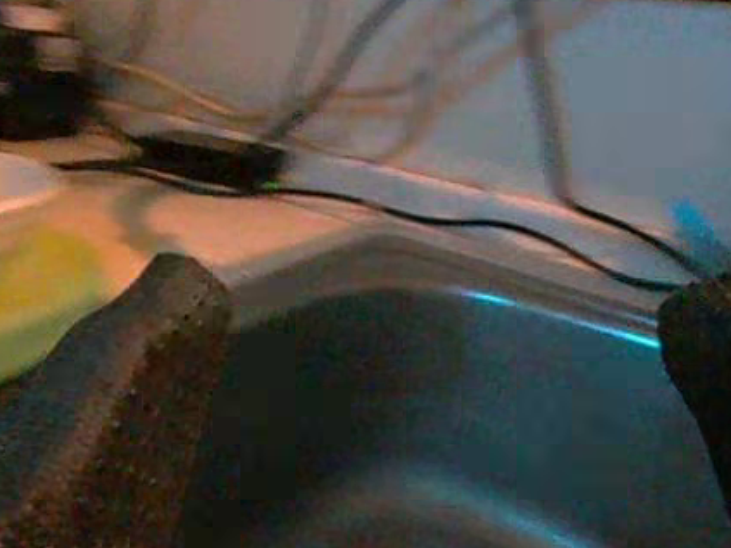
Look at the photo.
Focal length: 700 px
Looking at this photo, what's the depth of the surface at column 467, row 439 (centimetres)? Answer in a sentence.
Along the camera's viewing axis, the surface at column 467, row 439 is 48.8 cm out.
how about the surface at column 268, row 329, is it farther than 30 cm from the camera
Yes.
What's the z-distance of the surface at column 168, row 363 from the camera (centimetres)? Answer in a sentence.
The range from the camera to the surface at column 168, row 363 is 7.8 cm.
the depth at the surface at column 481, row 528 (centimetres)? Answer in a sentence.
The distance from the camera to the surface at column 481, row 528 comes out to 48.3 cm.
